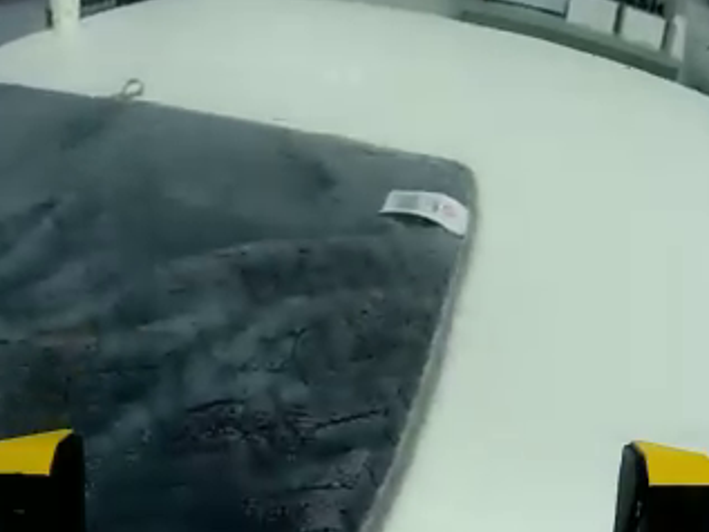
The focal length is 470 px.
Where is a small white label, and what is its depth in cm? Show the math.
Location: (423, 206)
Endpoints: (387, 195), (471, 220)
Span in the image = √((471 - 387)² + (220 - 195)²) = 88 px
Real span ≈ 5.5 cm
Distance = focal length × real span / span in the image = 470 × 5.5 / 88 = 29.4 cm
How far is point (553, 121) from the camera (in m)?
0.47
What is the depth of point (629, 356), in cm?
19.6
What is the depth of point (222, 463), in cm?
14.4
